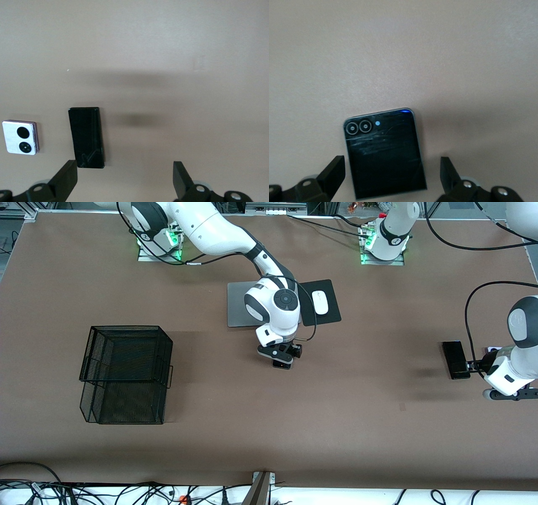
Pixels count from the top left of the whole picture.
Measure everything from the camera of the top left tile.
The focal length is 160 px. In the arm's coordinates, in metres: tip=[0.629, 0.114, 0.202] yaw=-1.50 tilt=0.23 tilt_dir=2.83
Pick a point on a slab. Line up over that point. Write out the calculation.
Slab: pixel (86, 137)
Spot straight below the gripper: (138, 103)
Error right in the picture ≈ -0.124 m
Error up in the picture ≈ -0.080 m
Picture right, in the arm's axes = (cos(yaw), sin(yaw)) = (cos(-1.50), sin(-1.50)) = (0.071, -0.997)
Picture up, in the arm's axes = (-sin(yaw), cos(yaw)) = (0.997, 0.071)
Move = error right × picture right + error up × picture up = -0.124 × (0.071, -0.997) + (-0.080) × (0.997, 0.071) = (-0.089, 0.118) m
Target = tip + move = (0.629, 0.114) + (-0.089, 0.118) = (0.540, 0.232) m
Distance to move = √((-0.089)² + 0.118²) = 0.148 m
Already lined up (within 0.02 m)? 0.148 ≥ 0.02, so no
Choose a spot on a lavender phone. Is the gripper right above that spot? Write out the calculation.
Lavender phone: pixel (21, 137)
Spot straight below the gripper: (138, 103)
Error right in the picture ≈ -0.289 m
Error up in the picture ≈ -0.085 m
Picture right, in the arm's axes = (cos(yaw), sin(yaw)) = (cos(-1.50), sin(-1.50)) = (0.071, -0.997)
Picture up, in the arm's axes = (-sin(yaw), cos(yaw)) = (0.997, 0.071)
Move = error right × picture right + error up × picture up = -0.289 × (0.071, -0.997) + (-0.085) × (0.997, 0.071) = (-0.105, 0.282) m
Target = tip + move = (0.629, 0.114) + (-0.105, 0.282) = (0.524, 0.396) m
Distance to move = √((-0.105)² + 0.282²) = 0.301 m
Lined up (within 0.02 m)? 0.301 ≥ 0.02, so no
